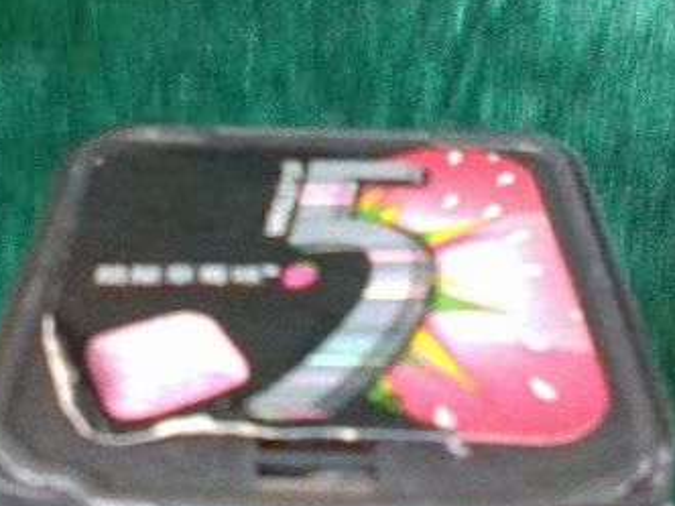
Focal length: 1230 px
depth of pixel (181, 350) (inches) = 3.0
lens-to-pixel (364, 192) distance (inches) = 3.5
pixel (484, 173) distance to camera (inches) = 3.6
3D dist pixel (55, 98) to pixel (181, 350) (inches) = 8.6
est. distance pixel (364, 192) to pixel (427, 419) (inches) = 0.9
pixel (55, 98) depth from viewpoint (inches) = 11.2
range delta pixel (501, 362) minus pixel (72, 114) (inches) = -8.2
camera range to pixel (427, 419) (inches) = 2.9
